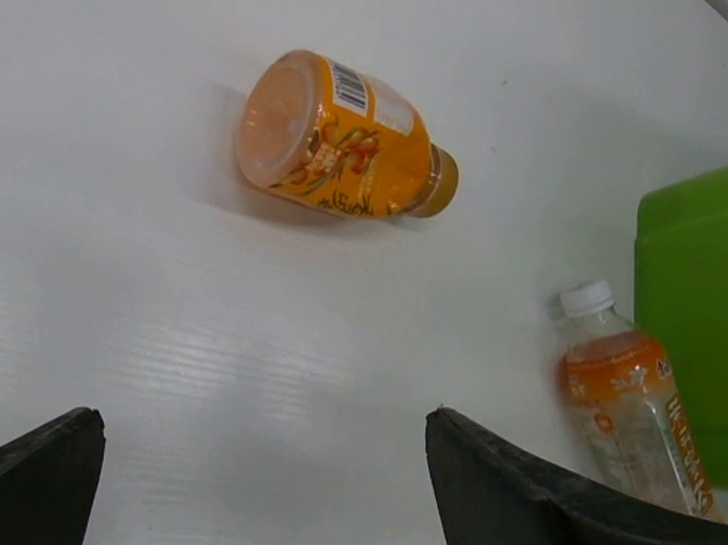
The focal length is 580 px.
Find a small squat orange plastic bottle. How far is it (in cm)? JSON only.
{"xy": [331, 141], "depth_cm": 24.8}
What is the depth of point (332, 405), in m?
0.317
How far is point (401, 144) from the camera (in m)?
0.274
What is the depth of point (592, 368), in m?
0.373
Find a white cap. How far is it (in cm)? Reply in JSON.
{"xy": [584, 298], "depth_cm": 37.4}
